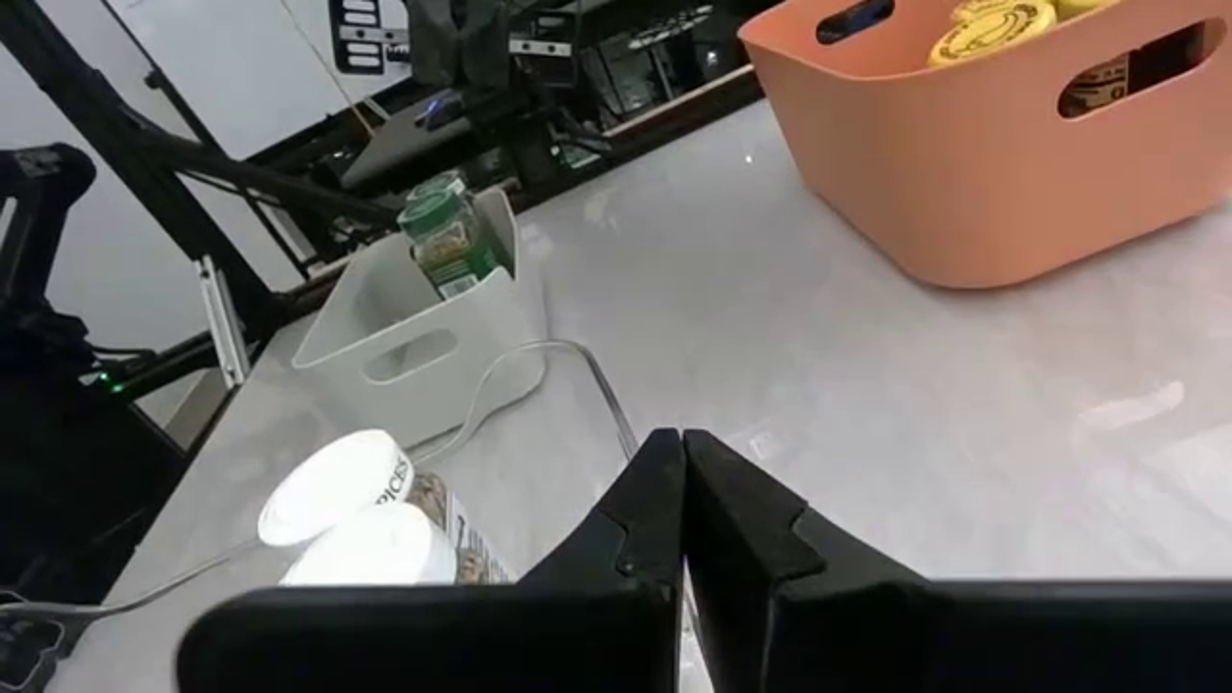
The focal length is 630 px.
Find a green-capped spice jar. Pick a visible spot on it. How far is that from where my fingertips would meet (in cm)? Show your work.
Where the fingertips would meet: pixel (684, 454), depth ≈ 10.9 cm
Green-capped spice jar: pixel (455, 253), depth ≈ 43.1 cm
Forward = object depth − fingertip depth = 43.1 − 10.9 = 32.2 cm
Right of the fingertips ≈ -12.7 cm
Down from the fingertips ≈ -8.4 cm
Total distance = √(forward² + right² + down²) = √(32.2² + (-12.7)² + (-8.4)²) = 35.6 cm
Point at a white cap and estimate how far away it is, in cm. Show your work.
Pixel: (357, 474)
Edges: (261, 516), (404, 454)
Size in pixels = √((404 − 261)² + (516 − 454)²) = 156 px
Actual size ≈ 4.5 cm
Depth = focal length × actual size ÷ size in pixels = 630 × 4.5 ÷ 156 = 18.2 cm
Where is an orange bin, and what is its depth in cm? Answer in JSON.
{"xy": [990, 189], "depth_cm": 26.6}
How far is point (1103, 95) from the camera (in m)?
0.269
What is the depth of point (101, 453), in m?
0.674
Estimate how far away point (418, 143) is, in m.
1.041
